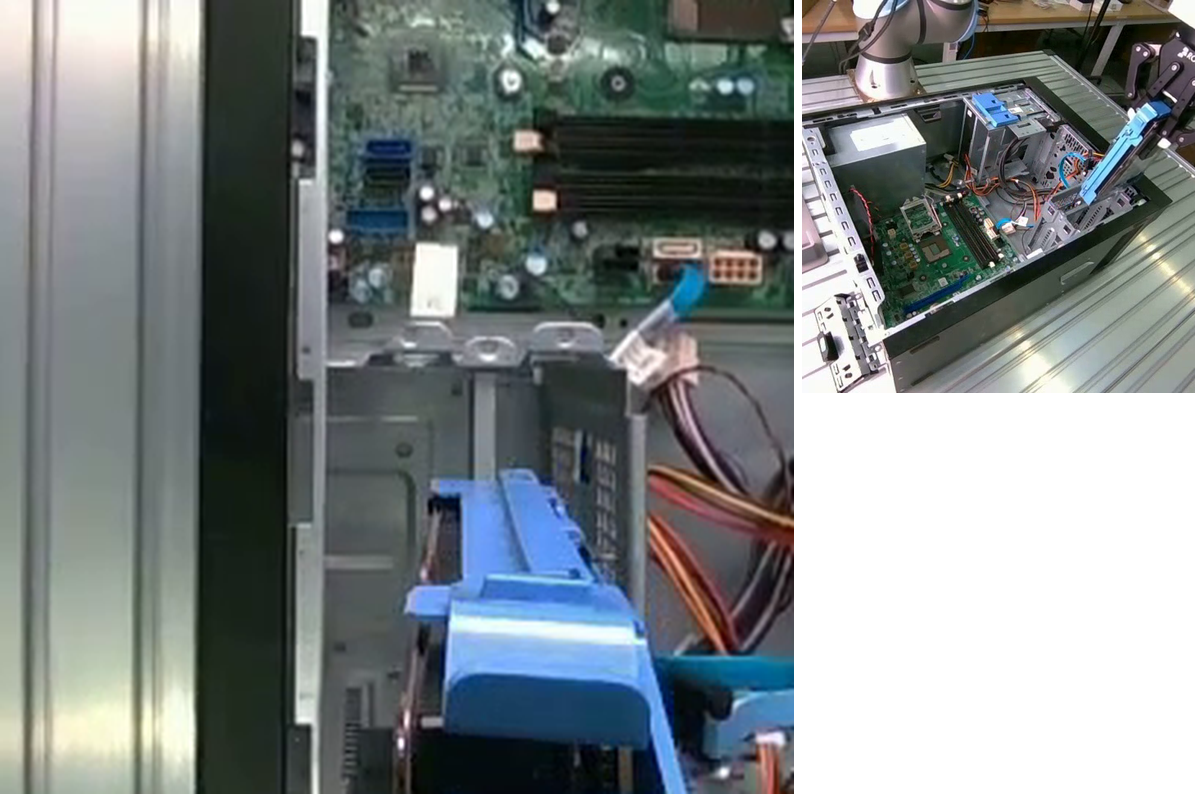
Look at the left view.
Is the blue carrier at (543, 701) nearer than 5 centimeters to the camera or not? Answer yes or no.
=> No
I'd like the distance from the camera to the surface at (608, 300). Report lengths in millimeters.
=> 411 millimeters
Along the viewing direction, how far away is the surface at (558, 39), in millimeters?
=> 405 millimeters
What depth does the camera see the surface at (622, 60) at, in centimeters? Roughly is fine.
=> 41 centimeters
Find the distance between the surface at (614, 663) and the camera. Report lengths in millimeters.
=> 107 millimeters
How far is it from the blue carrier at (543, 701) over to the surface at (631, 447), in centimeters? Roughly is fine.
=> 18 centimeters
